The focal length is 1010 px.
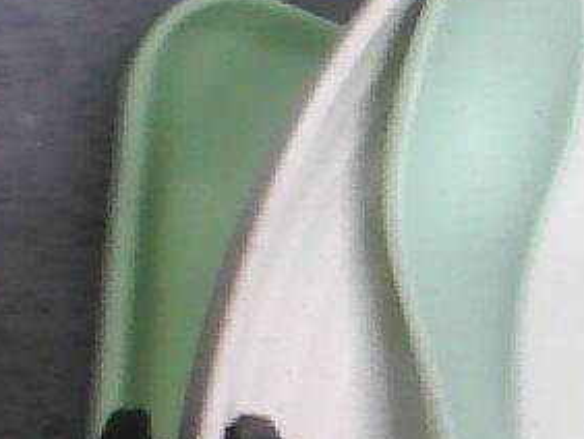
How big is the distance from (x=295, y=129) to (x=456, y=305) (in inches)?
1.92

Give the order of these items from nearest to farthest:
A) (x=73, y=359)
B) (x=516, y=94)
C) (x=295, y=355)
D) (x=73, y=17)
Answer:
(x=295, y=355) → (x=516, y=94) → (x=73, y=359) → (x=73, y=17)

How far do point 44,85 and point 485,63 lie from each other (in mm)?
102

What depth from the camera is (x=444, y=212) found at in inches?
6.38

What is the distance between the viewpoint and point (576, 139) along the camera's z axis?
186 millimetres

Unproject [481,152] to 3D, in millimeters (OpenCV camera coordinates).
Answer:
(30, -11, 167)

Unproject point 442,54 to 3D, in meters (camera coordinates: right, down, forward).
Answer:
(0.022, -0.025, 0.157)

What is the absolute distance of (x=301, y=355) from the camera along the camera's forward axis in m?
0.146

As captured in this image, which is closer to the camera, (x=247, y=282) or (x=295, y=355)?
(x=247, y=282)

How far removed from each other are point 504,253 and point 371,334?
3.0 cm

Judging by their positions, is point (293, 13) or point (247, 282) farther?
point (293, 13)

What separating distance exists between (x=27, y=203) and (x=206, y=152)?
0.049 meters

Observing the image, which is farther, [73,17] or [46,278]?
[73,17]

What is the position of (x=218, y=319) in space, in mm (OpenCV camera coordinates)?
(-9, 12, 123)

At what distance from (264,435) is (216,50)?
15.3 cm

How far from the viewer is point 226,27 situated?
0.250 meters

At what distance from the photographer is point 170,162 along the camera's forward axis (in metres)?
0.235

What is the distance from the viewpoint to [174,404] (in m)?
0.220

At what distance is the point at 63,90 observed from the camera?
0.224 m

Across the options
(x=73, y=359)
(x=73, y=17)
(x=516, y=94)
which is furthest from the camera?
(x=73, y=17)

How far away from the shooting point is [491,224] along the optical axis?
0.169 m

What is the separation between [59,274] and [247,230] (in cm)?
9.7

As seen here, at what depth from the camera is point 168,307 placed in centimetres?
22.6
